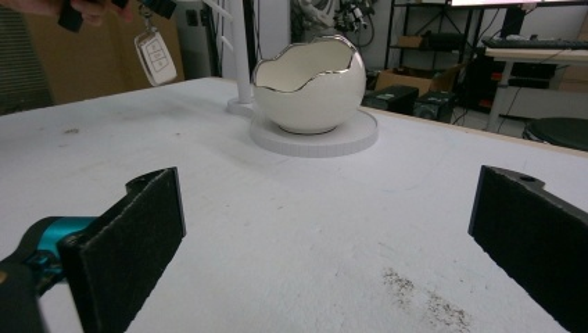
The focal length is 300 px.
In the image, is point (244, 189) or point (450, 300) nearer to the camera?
point (450, 300)

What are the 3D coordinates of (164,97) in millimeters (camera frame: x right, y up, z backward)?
(-250, 132, -581)

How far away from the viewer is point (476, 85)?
7.879 ft

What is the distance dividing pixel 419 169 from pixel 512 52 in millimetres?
1169

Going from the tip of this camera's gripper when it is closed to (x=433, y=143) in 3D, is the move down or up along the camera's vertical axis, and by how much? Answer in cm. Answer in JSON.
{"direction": "up", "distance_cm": 3.3}

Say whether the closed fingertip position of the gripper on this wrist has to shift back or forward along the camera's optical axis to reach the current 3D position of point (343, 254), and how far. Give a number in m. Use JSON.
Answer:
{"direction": "forward", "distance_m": 0.087}

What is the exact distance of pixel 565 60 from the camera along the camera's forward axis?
41.23 inches

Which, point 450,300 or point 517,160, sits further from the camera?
point 517,160

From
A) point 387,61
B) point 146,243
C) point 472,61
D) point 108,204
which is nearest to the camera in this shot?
point 146,243

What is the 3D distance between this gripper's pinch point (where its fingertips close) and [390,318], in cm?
9.6

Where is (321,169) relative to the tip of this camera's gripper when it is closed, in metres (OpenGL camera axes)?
(0.019, 0.003, -0.193)

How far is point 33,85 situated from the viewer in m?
2.307

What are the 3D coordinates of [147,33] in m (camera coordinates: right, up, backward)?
(-0.185, 0.168, -0.381)

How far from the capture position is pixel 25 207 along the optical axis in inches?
10.10

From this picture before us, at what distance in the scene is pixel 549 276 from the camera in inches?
2.66

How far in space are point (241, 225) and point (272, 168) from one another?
0.307ft

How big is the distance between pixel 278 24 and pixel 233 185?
223.6 cm

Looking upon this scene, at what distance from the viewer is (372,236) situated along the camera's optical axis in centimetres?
21.5

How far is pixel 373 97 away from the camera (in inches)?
63.52

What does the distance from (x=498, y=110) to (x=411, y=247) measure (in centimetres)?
164.5

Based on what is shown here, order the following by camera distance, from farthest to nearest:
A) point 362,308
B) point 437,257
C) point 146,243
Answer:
point 437,257 → point 362,308 → point 146,243

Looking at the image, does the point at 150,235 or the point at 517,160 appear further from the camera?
the point at 517,160

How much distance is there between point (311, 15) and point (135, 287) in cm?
292.8

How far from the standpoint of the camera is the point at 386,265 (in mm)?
190

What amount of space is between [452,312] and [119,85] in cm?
185.1

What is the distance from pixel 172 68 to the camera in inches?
15.80

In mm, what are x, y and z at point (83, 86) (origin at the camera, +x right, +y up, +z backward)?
(-1075, 407, -1534)
